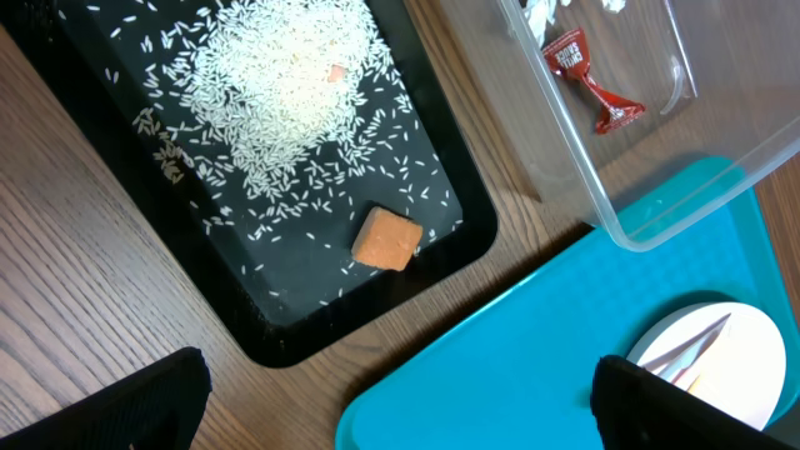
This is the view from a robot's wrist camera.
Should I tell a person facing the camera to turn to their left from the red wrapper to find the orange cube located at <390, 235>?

No

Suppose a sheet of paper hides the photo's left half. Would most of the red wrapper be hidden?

No

